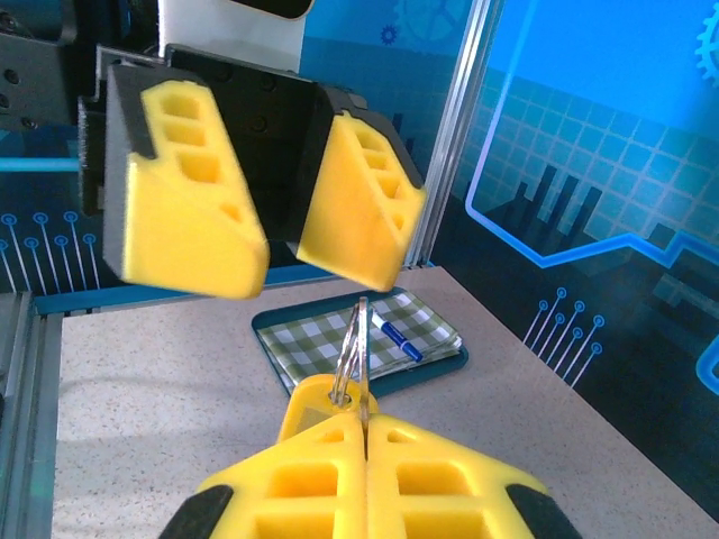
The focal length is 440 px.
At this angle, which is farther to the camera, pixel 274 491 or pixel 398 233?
pixel 398 233

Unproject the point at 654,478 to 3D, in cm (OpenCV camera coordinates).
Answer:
(39.2, 27.4, 58.2)

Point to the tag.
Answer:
(320, 405)

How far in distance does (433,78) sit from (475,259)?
0.353 meters

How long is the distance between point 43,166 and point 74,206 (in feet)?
0.219

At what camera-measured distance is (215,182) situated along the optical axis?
11.1 cm

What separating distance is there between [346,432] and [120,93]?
9.7 cm

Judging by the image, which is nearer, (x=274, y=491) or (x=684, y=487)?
(x=274, y=491)

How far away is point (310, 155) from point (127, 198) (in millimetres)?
81

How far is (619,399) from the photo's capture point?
0.640 meters

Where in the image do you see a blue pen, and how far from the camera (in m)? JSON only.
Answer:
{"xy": [394, 335], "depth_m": 0.714}

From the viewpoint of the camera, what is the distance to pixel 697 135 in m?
0.527

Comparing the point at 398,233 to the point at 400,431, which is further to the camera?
the point at 398,233

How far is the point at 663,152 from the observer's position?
561 millimetres

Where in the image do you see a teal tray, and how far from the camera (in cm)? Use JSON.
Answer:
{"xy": [444, 368], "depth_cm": 68.6}

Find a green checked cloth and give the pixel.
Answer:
[337,337]

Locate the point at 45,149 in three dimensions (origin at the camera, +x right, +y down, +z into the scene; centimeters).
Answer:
(-42.6, -16.8, 58.7)

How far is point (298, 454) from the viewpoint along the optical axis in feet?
0.242

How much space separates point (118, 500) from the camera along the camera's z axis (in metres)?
0.445

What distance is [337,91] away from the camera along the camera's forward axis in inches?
6.45

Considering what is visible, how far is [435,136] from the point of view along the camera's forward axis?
0.876 meters
